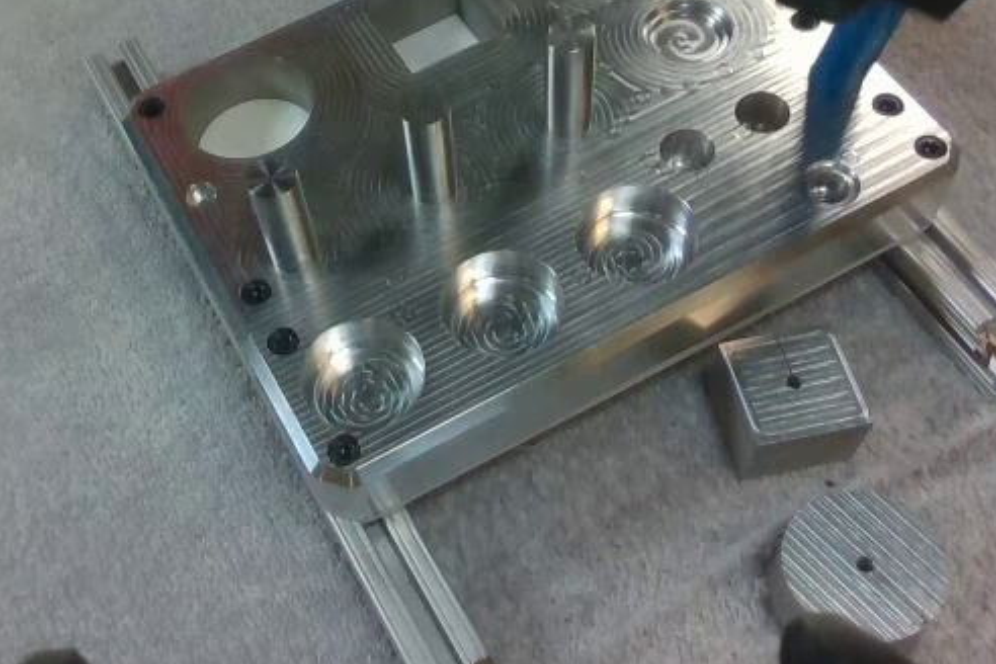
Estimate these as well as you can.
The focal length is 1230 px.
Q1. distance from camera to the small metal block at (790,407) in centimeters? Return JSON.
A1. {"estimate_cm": 40.6}

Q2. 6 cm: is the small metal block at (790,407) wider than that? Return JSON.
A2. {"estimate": false}

